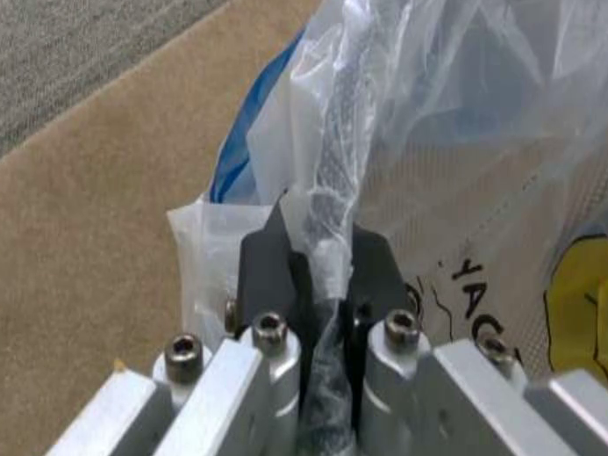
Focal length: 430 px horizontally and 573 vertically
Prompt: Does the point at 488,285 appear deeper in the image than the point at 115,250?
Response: no

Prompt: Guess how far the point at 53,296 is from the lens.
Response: 0.395 meters

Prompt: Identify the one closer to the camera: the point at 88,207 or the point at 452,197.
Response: the point at 452,197

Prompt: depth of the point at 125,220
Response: 0.450 meters

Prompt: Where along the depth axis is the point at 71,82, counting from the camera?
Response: 0.491 meters

